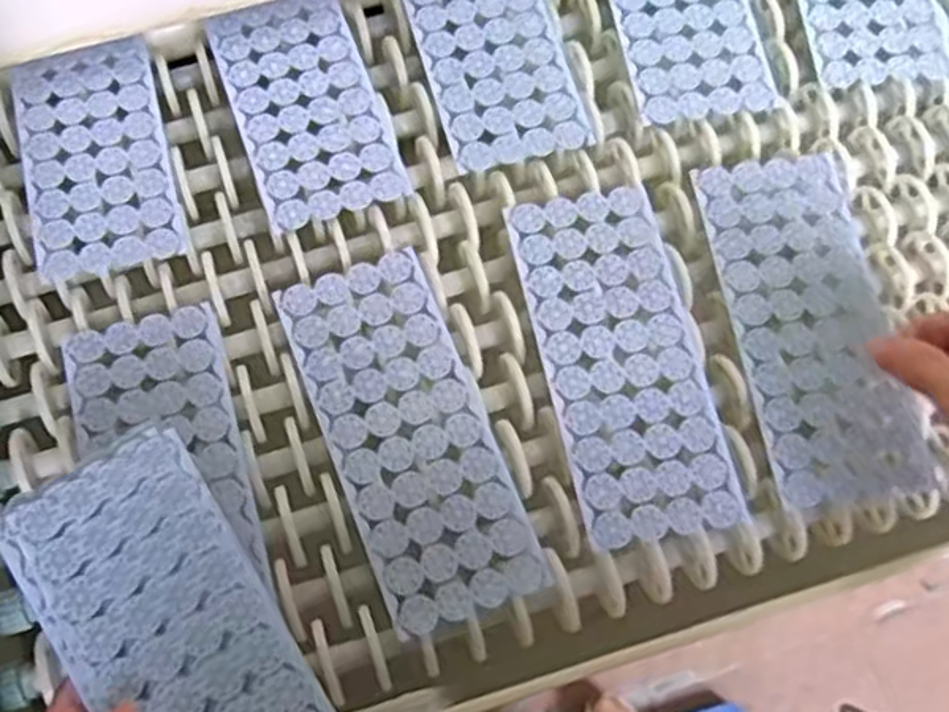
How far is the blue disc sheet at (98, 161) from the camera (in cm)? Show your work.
Edges: (69, 53), (117, 272)
True size ≈ 12.9 cm
Size in pixels = √((117 - 69)² + (272 - 53)²) = 224 px
Focal length ≈ 990 px
Depth = focal length · true size / size in pixels = 990 · 12.9 / 224 = 57.0 cm
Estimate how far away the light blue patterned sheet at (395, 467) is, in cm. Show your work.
Edges: (340, 274), (478, 618)
True size ≈ 19.1 cm
Size in pixels = √((478 - 340)² + (618 - 274)²) = 371 px
Depth = focal length · true size / size in pixels = 990 · 19.1 / 371 = 51.0 cm
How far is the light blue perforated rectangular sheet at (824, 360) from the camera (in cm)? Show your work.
Edges: (767, 161), (862, 509)
True size ≈ 19.3 cm
Size in pixels = √((862 - 767)² + (509 - 161)²) = 361 px
Depth = focal length · true size / size in pixels = 990 · 19.3 / 361 = 52.9 cm
